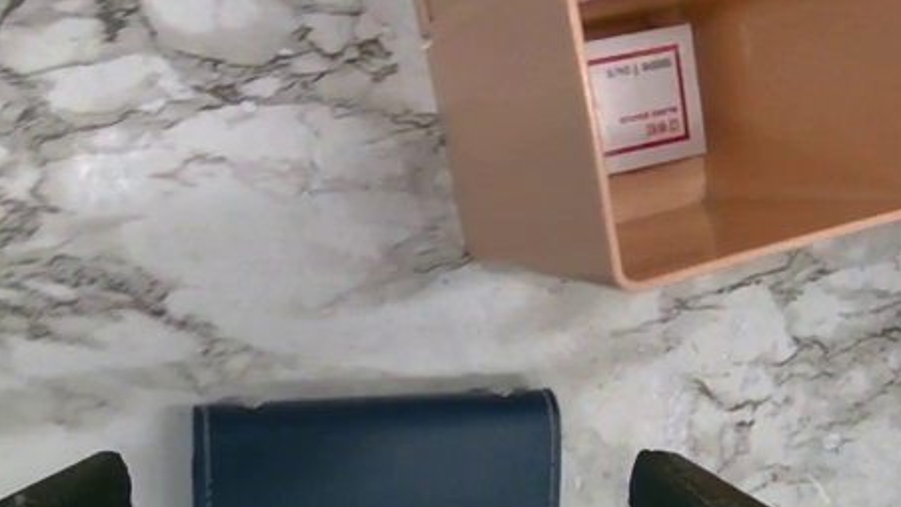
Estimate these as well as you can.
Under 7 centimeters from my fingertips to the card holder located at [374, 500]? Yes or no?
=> no
